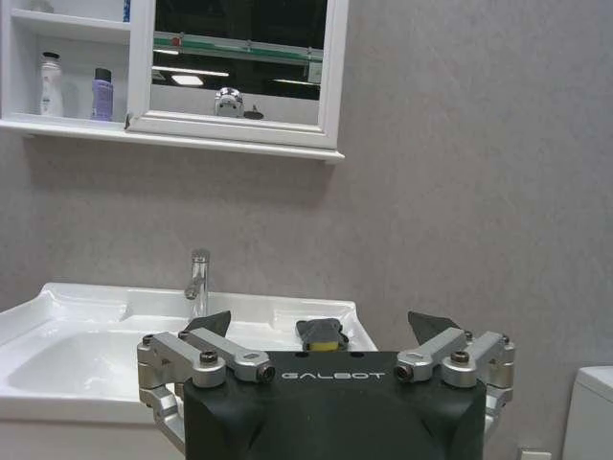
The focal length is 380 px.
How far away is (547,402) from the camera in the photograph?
0.883 meters

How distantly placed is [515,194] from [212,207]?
67.2cm

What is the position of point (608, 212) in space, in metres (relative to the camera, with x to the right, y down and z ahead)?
(0.710, -0.045, 0.855)

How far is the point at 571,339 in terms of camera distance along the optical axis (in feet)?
2.871

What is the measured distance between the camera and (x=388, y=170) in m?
0.804

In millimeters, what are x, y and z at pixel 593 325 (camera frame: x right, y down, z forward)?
(691, 221, 875)

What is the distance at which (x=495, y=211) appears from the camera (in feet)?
2.740

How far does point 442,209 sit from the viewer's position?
32.41 inches

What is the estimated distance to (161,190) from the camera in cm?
76.7

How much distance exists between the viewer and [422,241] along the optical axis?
824mm

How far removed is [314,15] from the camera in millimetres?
761

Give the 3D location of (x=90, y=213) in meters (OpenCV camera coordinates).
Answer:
(-0.430, -0.038, 0.758)

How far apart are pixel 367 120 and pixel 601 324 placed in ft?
2.418

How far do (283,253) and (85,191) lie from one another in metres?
0.423

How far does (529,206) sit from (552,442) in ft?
1.883

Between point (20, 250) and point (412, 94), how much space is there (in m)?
0.876

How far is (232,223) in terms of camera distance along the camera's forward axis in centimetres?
78.2

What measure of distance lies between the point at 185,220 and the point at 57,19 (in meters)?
0.438
